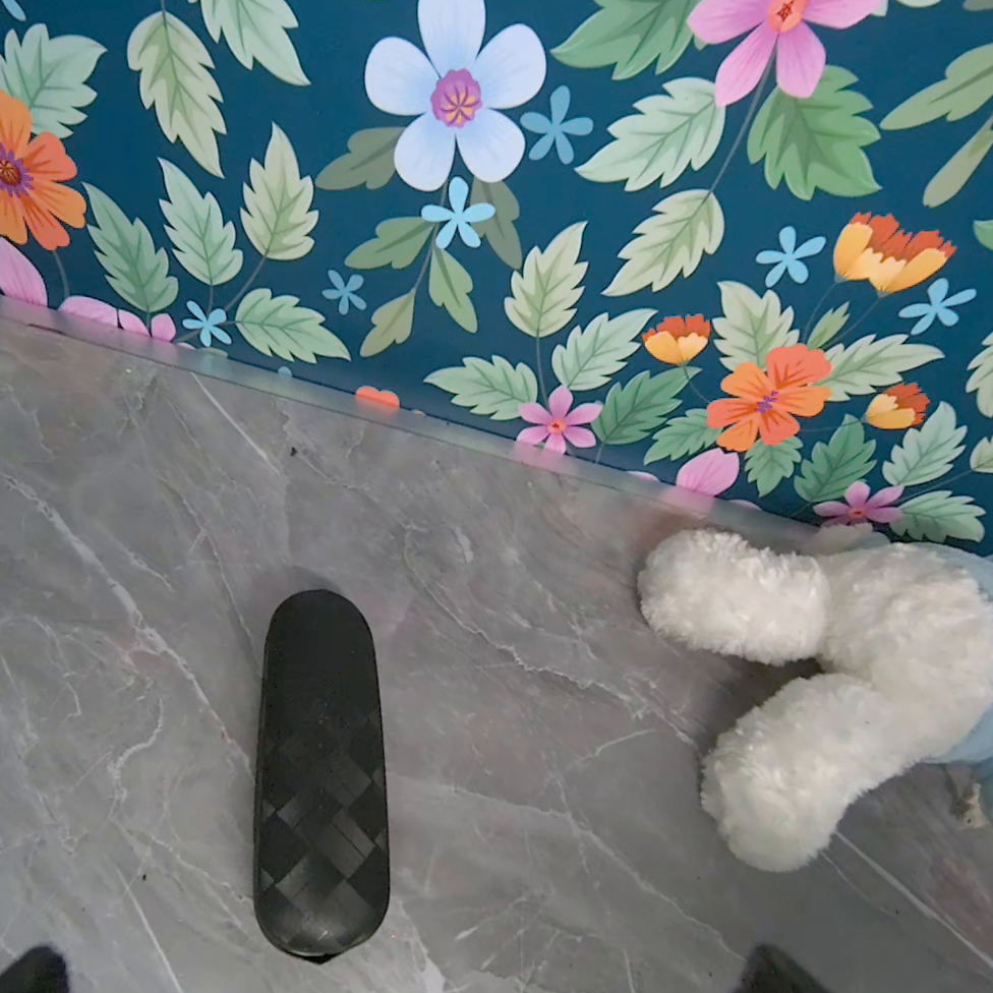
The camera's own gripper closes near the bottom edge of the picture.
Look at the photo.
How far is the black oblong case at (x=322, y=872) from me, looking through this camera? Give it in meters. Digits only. 0.296
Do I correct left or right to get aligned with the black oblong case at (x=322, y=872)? left
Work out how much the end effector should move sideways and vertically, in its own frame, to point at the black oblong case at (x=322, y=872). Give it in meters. left 0.040, down 0.147
